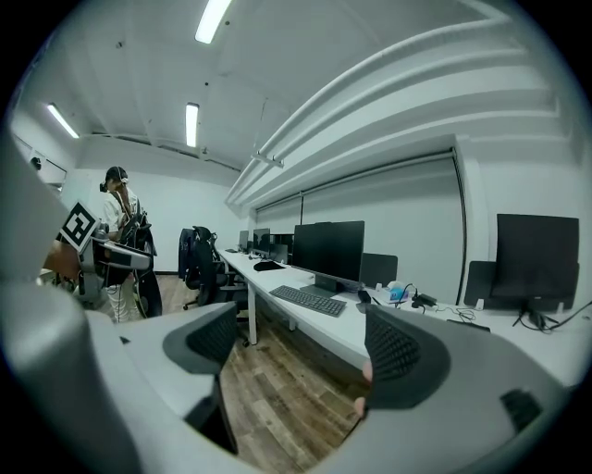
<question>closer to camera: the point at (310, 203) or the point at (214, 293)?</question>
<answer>the point at (214, 293)</answer>
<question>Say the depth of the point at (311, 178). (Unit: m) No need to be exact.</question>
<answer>1.6 m</answer>
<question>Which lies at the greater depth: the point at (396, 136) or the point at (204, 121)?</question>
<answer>the point at (204, 121)</answer>
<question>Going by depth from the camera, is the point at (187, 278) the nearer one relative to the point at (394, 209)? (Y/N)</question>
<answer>N</answer>
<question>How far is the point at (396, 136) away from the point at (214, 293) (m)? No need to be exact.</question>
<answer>2.2 m</answer>
